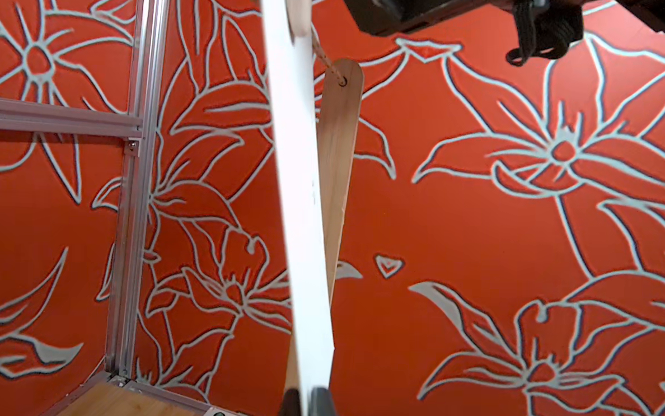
The distance from the camera to the spot at pixel (418, 335) is 0.60 m.
The estimated distance from the spot at pixel (64, 380) to the spot at pixel (488, 301) is 0.65 m.
The spot at pixel (488, 301) is at a depth of 0.57 m.
In camera coordinates, the spot at pixel (455, 198) has a depth of 0.56 m.
In the real scene, the spot at pixel (478, 201) and the spot at pixel (241, 185) are separated by 0.37 m, point to point.
From where the picture was taken, the spot at pixel (64, 380) is about 0.56 m away.
